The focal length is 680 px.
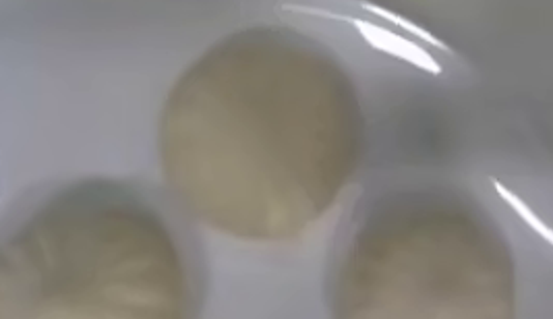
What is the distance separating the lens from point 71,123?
0.313 metres

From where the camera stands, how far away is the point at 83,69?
313mm

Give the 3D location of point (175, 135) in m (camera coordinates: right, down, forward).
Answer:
(-0.042, -0.010, 0.317)

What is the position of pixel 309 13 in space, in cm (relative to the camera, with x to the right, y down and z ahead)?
(1.7, -6.6, 32.1)

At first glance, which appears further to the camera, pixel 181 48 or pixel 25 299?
pixel 181 48

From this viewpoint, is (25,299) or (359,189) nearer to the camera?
(25,299)

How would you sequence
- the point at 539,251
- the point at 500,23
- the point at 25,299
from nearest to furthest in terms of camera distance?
the point at 25,299 < the point at 539,251 < the point at 500,23

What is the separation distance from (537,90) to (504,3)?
4.8cm

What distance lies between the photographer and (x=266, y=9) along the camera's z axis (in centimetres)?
32.2

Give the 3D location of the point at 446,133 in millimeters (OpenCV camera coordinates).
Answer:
(80, -13, 317)

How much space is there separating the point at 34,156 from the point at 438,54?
0.590 ft

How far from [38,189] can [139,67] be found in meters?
0.066

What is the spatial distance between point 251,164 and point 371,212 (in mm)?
58

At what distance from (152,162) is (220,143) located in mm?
30

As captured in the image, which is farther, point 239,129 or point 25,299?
point 239,129

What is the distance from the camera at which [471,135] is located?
0.316 metres

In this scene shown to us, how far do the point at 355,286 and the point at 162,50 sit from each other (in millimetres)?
133

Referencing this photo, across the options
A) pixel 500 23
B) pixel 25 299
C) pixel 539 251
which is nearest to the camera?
pixel 25 299

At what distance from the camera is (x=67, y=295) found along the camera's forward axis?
273 millimetres

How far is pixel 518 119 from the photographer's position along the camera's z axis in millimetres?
322

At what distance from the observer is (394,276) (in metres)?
0.306

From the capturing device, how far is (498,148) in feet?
1.032

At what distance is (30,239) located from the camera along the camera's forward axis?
28.5 centimetres
